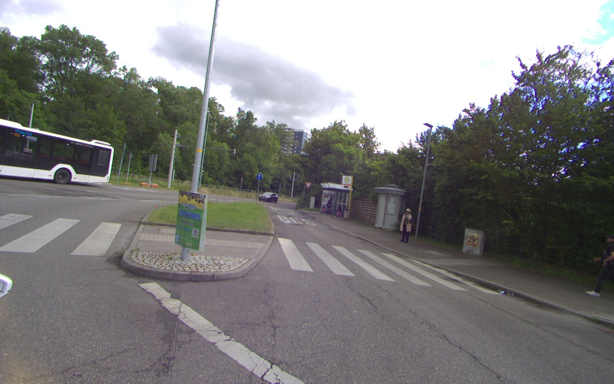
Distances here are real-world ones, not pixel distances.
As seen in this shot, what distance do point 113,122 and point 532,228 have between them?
187ft

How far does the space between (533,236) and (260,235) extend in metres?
12.0

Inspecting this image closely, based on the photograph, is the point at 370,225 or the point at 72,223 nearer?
the point at 72,223

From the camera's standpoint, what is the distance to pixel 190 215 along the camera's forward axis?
5710 mm

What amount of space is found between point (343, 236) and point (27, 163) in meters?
17.9

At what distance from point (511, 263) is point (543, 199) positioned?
280 cm

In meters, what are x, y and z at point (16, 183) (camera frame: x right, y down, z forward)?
(-14.84, -0.84, 16.03)

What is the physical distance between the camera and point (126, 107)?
59.6 m

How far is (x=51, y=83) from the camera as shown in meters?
69.1

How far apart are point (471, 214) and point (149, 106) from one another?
67.5 meters

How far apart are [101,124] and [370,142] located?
146 feet

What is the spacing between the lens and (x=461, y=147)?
14.6 meters

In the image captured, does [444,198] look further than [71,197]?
Yes

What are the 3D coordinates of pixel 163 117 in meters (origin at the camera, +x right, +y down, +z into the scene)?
(-33.87, -18.58, 73.64)

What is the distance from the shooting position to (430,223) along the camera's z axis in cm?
2017

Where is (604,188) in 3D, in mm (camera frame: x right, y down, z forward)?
(10234, -393, 10888)

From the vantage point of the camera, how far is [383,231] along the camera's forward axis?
1827 centimetres

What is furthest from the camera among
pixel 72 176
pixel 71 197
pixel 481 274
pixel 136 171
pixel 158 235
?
pixel 136 171

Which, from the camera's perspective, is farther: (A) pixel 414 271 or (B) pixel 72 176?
(B) pixel 72 176

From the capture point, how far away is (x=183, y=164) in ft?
210

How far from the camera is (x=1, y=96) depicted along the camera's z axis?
111 ft

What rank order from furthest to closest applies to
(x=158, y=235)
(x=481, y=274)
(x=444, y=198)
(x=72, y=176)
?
(x=72, y=176), (x=444, y=198), (x=481, y=274), (x=158, y=235)

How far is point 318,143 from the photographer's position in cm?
4371
